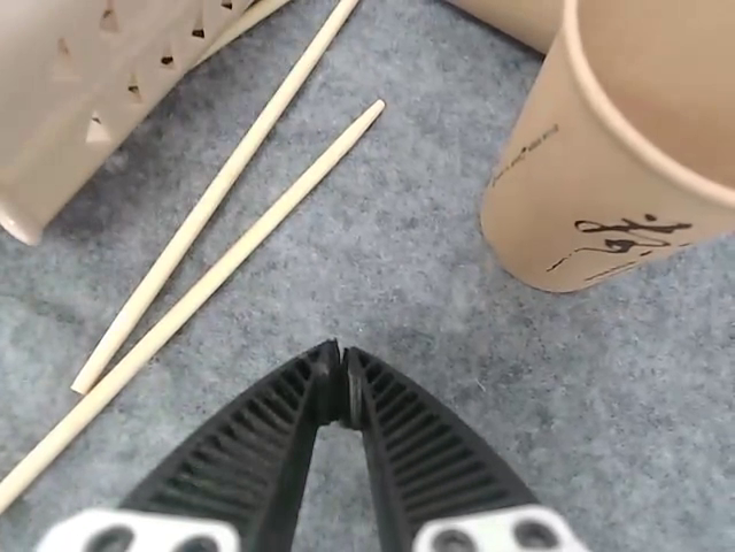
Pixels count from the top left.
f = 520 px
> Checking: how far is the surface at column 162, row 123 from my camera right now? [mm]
177 mm
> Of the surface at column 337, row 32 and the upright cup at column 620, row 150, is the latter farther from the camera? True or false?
False
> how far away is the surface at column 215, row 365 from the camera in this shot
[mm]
155 mm
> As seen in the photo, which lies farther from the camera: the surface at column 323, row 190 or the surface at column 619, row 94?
The surface at column 323, row 190
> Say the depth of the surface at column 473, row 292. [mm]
173 mm
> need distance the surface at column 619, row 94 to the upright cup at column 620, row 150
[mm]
64 mm
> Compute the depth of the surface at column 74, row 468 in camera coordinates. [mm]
142 mm
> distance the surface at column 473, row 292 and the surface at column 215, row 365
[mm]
85 mm
